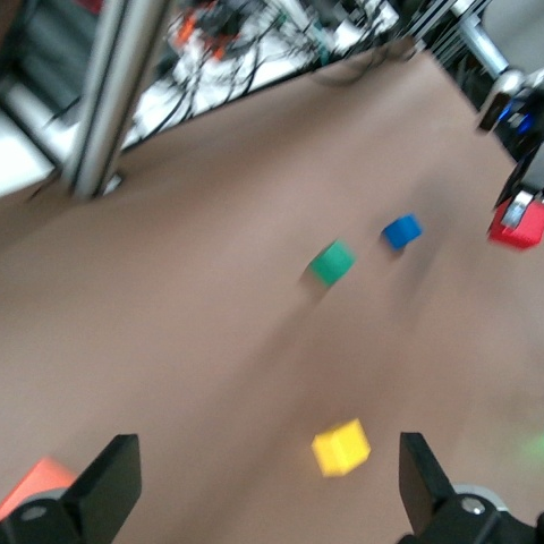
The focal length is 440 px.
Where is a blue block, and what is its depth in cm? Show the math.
Position in the image: (404, 229)
Edges: (389, 241), (416, 221)
Apparent size = √((416 − 389)² + (241 − 221)²) = 34 px
Physical size ≈ 6.8 cm
Distance = focal length × physical size ÷ apparent size = 440 × 6.8 ÷ 34 = 88.0 cm
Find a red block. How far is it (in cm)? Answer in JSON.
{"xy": [525, 237], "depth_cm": 54.1}
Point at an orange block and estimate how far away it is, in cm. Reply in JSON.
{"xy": [49, 475], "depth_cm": 40.7}
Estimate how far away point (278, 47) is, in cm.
95.6
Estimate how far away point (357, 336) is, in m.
0.753
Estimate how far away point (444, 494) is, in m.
0.113
